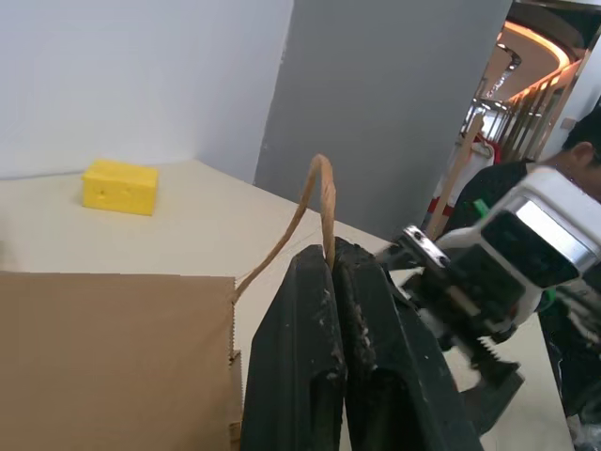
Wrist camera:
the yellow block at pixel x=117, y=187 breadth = 9.4 cm
